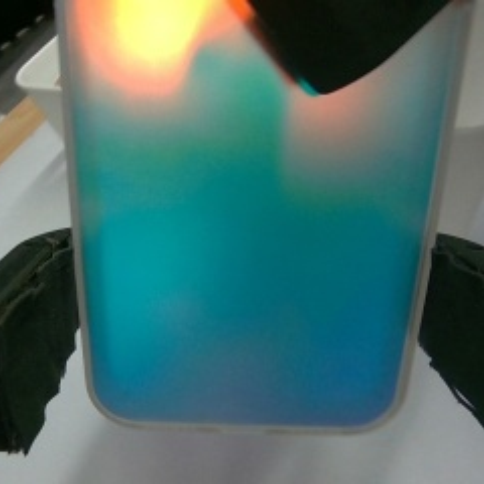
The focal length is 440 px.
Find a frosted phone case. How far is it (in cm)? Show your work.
Pixel: (243, 251)
Edges: (268, 53), (268, 428)
Size in the image = 428 - 53 = 375 px
Actual size ≈ 7.0 cm
Distance from the camera = focal length * actual size / size in the image = 440 * 7.0 / 375 = 8.2 cm
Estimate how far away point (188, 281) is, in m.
0.082
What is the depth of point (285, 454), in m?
0.195
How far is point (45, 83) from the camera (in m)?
0.297
